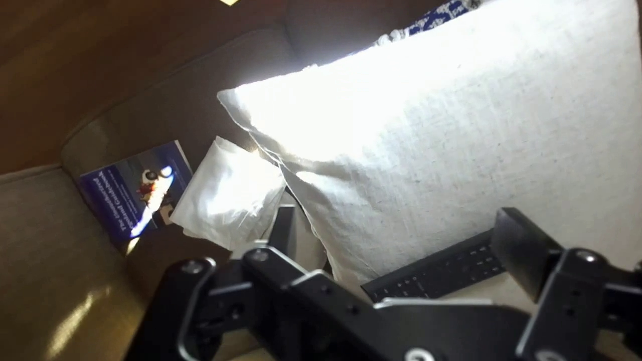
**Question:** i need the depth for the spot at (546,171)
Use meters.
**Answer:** 0.357 metres

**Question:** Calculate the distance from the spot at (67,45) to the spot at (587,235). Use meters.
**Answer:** 0.794 metres

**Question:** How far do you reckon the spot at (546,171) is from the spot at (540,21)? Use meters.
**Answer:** 0.148 metres

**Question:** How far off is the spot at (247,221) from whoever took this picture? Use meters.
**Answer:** 0.685 metres

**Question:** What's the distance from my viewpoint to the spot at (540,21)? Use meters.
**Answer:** 0.362 metres

